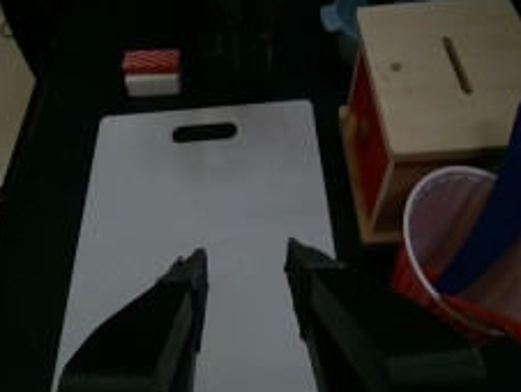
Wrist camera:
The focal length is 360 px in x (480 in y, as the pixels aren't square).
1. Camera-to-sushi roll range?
Around 475 millimeters
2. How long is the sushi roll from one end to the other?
Around 74 millimeters
